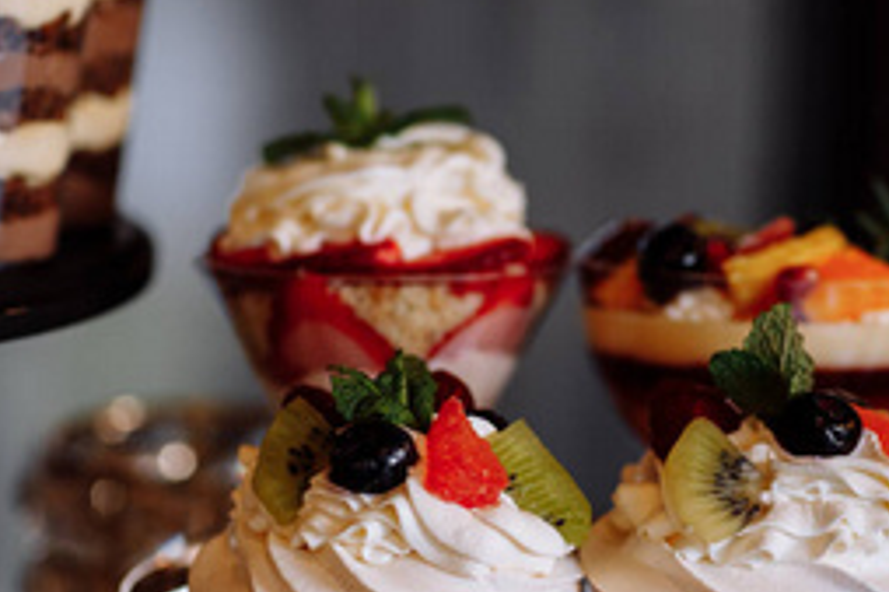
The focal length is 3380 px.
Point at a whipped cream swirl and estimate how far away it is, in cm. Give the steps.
Pixel: (386, 579)
Opposite edges: (190, 572), (575, 583)
Apparent size = √((575 − 190)² + (583 − 572)²) = 385 px
Real size ≈ 7.4 cm
Distance from the camera = focal length × real size / apparent size = 3380 × 7.4 / 385 = 65.0 cm
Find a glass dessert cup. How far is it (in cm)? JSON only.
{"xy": [719, 327], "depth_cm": 76.5}
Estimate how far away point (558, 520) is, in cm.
66.1
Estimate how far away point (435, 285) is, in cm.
74.9
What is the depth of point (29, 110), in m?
0.726
